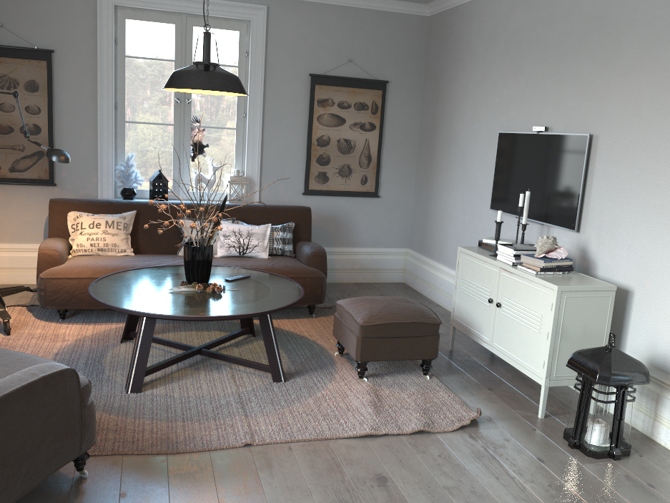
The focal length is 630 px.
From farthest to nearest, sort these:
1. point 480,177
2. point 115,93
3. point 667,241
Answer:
point 115,93 > point 480,177 > point 667,241

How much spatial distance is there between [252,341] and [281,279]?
1.69 ft

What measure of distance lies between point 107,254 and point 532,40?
354cm

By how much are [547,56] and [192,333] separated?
313 centimetres

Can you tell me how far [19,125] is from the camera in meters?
5.33

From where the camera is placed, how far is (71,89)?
17.8 ft

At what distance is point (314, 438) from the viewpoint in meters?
3.11

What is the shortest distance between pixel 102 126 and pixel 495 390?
155 inches

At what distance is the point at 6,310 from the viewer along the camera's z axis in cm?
434

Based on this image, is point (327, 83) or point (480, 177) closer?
point (480, 177)

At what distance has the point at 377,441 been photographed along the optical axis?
3.12 meters

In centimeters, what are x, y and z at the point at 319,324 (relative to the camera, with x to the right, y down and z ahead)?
(-12, 57, 494)

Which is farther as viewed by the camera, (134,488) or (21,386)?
(134,488)

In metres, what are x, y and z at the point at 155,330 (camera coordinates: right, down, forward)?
(-1.28, 0.57, 4.52)

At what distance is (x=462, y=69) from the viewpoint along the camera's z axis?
5.52 metres

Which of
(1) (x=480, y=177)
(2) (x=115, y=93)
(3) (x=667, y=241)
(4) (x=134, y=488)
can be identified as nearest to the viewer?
(4) (x=134, y=488)

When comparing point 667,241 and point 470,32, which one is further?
point 470,32

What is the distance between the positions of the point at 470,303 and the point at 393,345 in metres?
0.76

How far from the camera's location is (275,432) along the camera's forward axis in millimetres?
3124

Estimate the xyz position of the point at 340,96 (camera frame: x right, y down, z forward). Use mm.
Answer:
(54, -1469, 6035)

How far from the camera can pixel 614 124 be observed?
3.71m

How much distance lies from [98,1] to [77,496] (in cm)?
426

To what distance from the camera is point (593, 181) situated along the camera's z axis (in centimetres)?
388
